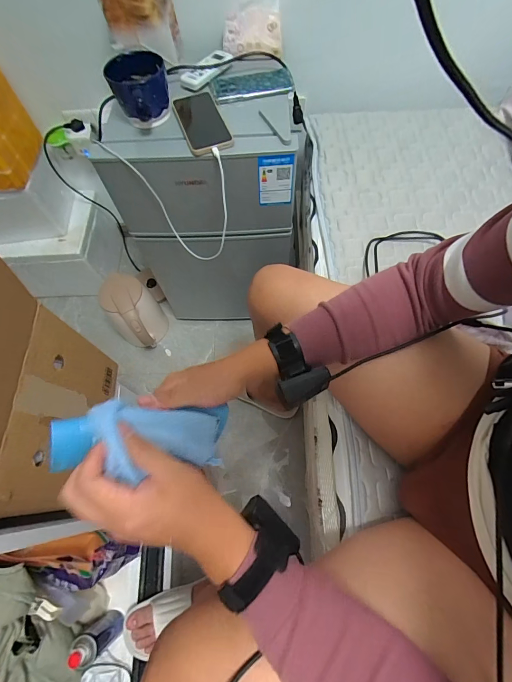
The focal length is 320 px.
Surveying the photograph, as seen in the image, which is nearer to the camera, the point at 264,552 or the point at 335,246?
the point at 264,552

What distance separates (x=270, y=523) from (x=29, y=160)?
111.0 cm

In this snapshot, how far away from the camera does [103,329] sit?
3.887 ft

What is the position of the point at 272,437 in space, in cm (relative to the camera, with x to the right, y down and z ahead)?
(5.0, 29.7, 98.8)

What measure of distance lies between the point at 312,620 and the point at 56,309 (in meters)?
1.34

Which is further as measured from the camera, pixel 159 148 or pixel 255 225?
pixel 255 225

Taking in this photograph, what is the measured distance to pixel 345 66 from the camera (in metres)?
0.94

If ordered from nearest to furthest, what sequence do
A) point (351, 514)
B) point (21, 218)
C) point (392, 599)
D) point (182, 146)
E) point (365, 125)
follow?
point (392, 599) < point (351, 514) < point (182, 146) < point (365, 125) < point (21, 218)

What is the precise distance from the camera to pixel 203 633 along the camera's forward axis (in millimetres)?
335

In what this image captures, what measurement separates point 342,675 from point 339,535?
0.773ft

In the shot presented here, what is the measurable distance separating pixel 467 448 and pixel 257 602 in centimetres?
31.1

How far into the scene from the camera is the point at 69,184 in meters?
1.08

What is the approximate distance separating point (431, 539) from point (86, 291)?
1315 mm

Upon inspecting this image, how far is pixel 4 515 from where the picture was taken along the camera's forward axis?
0.35m

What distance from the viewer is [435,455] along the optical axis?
438 millimetres

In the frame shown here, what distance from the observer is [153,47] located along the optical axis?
66.6 centimetres

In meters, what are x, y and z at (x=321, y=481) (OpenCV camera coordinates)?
(0.109, 0.234, 0.534)

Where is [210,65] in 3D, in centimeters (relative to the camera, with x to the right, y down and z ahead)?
(-9.5, -57.4, 66.7)

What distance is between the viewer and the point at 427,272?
38.1 cm

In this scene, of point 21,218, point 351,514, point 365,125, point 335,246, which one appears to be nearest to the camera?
point 351,514

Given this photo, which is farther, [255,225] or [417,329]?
[255,225]

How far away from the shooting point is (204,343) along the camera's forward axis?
1.13 m

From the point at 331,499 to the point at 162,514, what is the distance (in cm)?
33.2
